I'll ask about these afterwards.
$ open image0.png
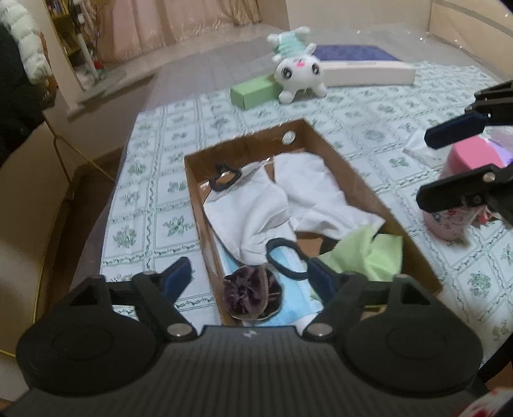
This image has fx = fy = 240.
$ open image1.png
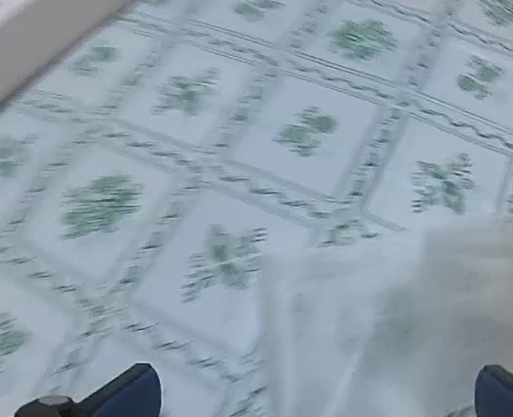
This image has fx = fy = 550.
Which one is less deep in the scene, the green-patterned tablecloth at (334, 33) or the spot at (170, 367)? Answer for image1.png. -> spot at (170, 367)
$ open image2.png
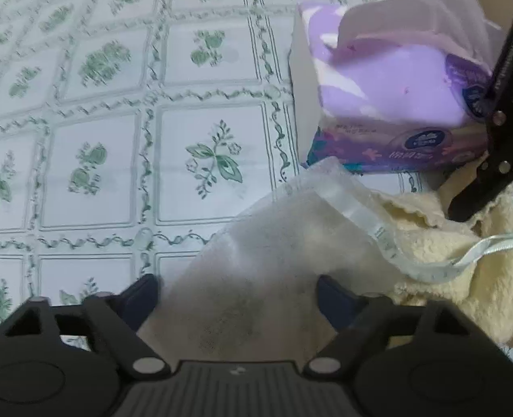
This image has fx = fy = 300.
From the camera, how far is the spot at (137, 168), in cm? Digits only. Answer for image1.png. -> 32.1
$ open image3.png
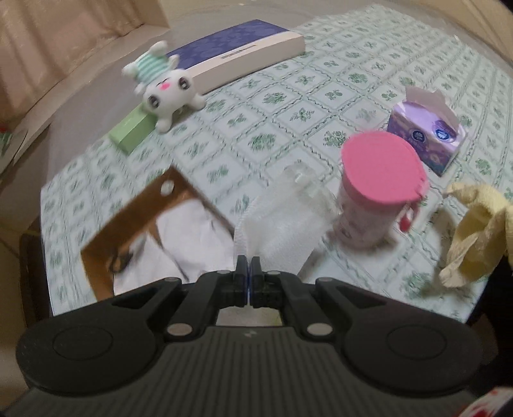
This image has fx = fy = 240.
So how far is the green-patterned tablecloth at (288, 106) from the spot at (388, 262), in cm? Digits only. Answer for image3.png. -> 35.2
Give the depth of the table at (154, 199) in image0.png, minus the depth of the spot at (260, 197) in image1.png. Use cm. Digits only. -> 10.6
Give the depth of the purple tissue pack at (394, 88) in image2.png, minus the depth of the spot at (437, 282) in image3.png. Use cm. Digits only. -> -11.5
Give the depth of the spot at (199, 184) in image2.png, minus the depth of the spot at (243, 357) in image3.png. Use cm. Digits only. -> 12.8
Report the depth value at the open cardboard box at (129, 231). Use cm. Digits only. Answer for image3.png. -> 35.9
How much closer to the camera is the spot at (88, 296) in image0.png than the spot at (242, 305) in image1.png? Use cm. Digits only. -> 19.4
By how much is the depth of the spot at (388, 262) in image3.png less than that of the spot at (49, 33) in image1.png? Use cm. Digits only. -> 9.2
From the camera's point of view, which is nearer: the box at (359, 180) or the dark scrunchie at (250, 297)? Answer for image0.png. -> dark scrunchie
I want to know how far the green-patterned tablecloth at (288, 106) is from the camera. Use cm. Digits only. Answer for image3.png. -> 46.2
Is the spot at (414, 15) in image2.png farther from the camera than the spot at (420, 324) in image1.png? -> no
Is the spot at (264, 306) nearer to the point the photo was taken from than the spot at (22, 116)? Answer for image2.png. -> yes
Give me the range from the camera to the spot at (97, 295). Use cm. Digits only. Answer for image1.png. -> 27.4
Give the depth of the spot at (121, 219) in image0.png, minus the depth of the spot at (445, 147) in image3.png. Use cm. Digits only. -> 11.7
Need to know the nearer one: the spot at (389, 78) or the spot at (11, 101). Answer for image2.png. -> spot at (389, 78)
